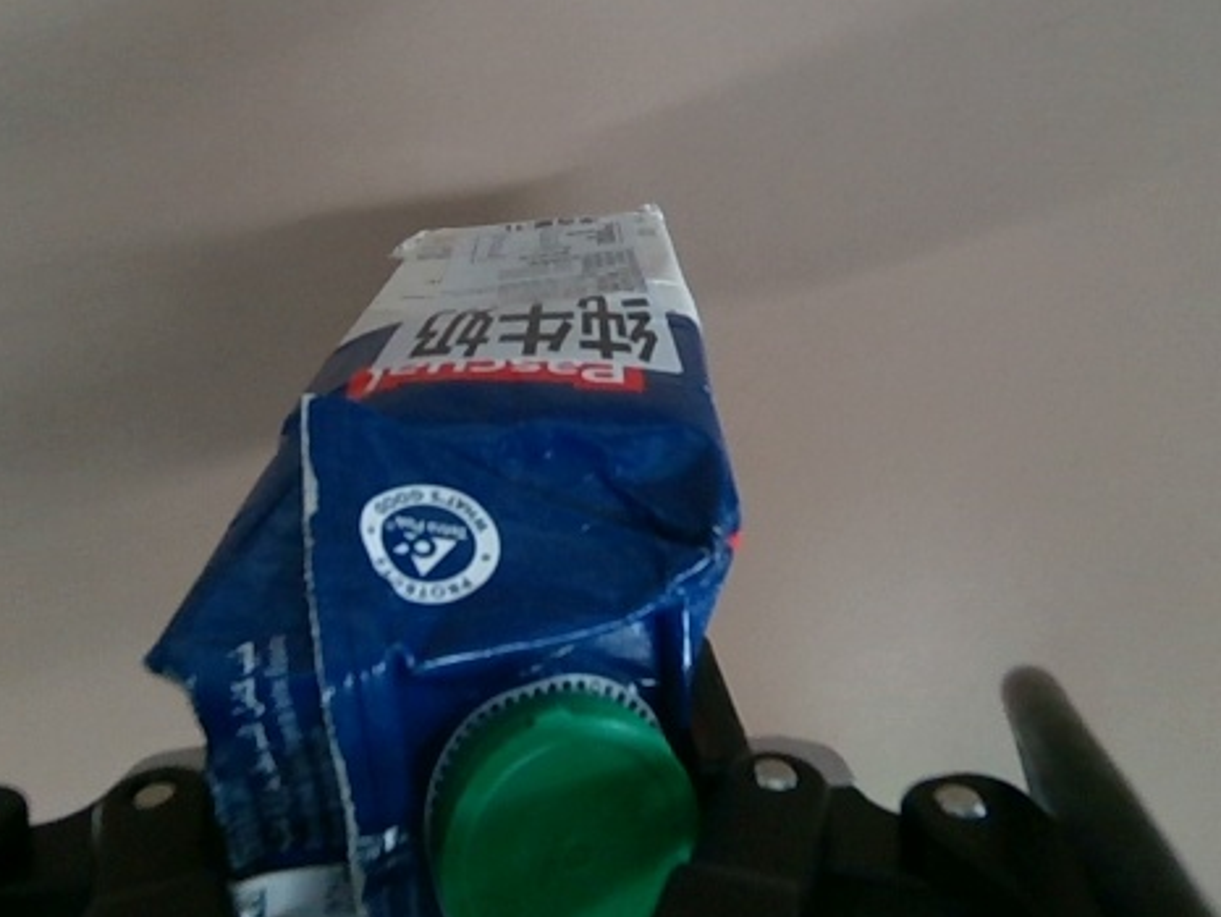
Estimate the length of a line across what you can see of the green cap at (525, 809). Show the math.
True size ≈ 2.9 cm
Edges: (431, 809), (695, 809)
Size in pixels = 695 - 431 = 264 px
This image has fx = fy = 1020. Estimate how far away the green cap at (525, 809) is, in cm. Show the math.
Distance from the camera = focal length × true size / size in pixels = 1020 × 2.9 / 264 = 11.2 cm
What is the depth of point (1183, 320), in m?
0.443
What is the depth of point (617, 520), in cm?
12.5
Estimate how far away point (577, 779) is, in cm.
11.0
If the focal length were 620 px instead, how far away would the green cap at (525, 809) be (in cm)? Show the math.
Distance from the camera = focal length × true size / size in pixels = 620 × 2.9 / 264 = 6.8 cm
